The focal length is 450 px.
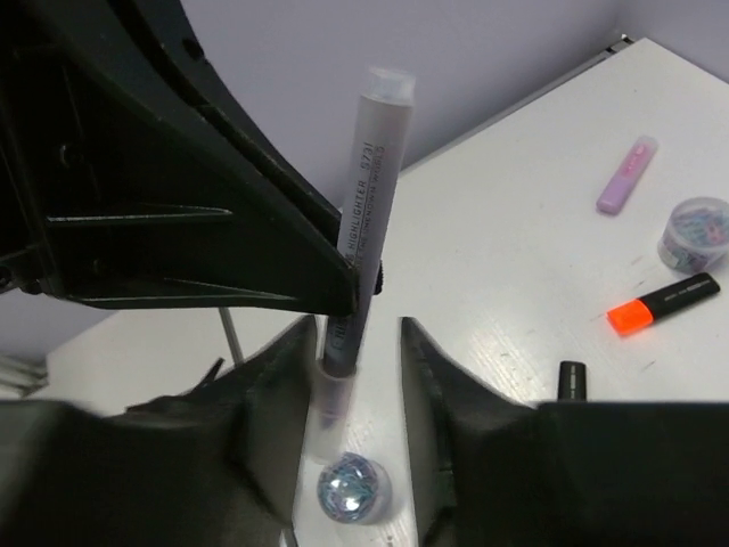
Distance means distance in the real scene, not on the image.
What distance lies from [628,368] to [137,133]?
461 mm

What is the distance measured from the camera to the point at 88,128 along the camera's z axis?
112mm

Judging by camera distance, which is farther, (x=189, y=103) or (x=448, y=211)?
(x=448, y=211)

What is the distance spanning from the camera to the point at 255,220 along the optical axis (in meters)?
0.11

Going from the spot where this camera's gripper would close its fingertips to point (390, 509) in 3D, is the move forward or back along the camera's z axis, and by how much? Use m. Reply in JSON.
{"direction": "forward", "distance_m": 0.282}

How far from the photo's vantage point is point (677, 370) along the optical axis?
417mm

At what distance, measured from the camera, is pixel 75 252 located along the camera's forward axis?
0.385 feet

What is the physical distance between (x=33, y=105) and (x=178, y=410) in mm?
82

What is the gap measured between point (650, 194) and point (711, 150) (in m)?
0.09

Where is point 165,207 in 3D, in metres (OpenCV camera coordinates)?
(-0.054, -0.016, 0.116)

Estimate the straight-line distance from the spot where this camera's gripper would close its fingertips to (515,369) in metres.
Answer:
0.36

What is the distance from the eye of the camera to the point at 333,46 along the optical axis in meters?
0.50

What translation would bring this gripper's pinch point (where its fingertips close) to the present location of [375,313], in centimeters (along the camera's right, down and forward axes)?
(0.7, 3.3, 39.0)

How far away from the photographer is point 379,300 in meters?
0.55

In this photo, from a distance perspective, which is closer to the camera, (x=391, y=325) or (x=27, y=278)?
(x=27, y=278)

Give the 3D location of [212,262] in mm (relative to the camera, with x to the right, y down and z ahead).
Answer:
(-43, -2, 121)

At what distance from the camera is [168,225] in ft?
0.39

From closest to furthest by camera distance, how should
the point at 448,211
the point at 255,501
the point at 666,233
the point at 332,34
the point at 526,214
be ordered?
the point at 255,501 → the point at 666,233 → the point at 332,34 → the point at 526,214 → the point at 448,211

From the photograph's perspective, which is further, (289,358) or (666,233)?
(666,233)

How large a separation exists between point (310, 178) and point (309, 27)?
0.636 feet

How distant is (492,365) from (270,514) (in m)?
0.41

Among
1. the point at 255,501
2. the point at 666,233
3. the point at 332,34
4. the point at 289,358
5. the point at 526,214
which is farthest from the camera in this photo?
the point at 526,214

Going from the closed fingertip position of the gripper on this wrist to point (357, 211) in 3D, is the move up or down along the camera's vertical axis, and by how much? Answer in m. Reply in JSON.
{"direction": "up", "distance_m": 0.033}

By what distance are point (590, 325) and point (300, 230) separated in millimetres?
431

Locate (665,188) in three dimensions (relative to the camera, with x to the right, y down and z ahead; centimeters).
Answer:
(33.5, -9.5, 50.8)

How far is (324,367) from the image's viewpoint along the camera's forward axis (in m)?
0.13

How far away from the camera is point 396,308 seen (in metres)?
0.53
